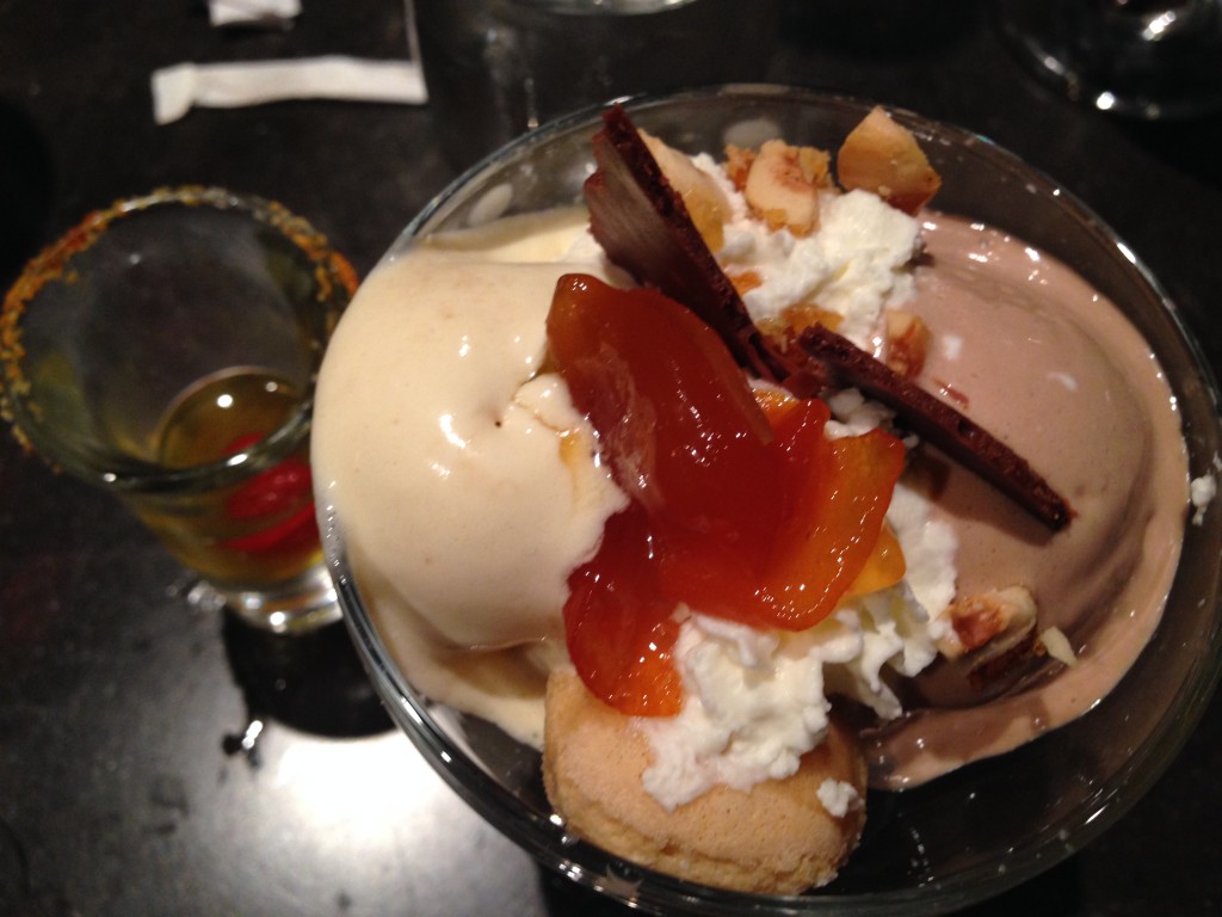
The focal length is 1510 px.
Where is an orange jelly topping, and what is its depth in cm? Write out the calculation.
Location: (705, 494)
Opposite edges: (628, 293), (757, 626)
Apparent size = sqrt((757 - 628)**2 + (626 - 293)**2) = 357 px
Real size ~ 4.8 cm
Distance from the camera = focal length * real size / apparent size = 1510 * 4.8 / 357 = 20.3 cm
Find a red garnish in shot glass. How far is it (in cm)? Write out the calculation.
Location: (272, 504)
Opposite edges: (259, 435), (281, 551)
Apparent size = sqrt((281 - 259)**2 + (551 - 435)**2) = 118 px
Real size ~ 2.0 cm
Distance from the camera = focal length * real size / apparent size = 1510 * 2.0 / 118 = 25.6 cm
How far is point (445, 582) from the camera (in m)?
0.209
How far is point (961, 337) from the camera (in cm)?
22.2
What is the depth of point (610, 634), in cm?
20.5
